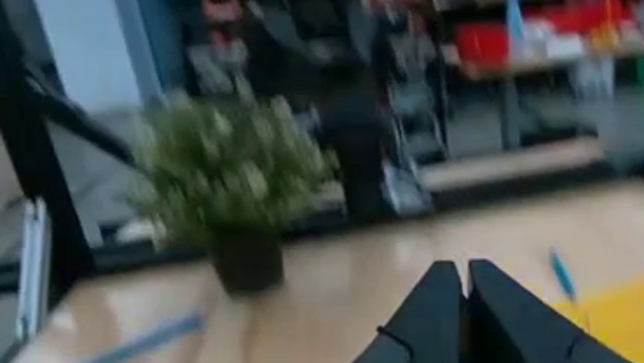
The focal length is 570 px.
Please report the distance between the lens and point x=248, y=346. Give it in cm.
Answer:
51.4 cm
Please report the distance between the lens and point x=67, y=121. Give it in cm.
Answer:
66.0 cm
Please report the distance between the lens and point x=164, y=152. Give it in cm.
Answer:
53.1 cm
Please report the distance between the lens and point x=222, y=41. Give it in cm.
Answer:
40.8 cm
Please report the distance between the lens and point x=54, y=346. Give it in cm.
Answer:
58.3 cm
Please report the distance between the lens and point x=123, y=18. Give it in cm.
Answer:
495.6 cm
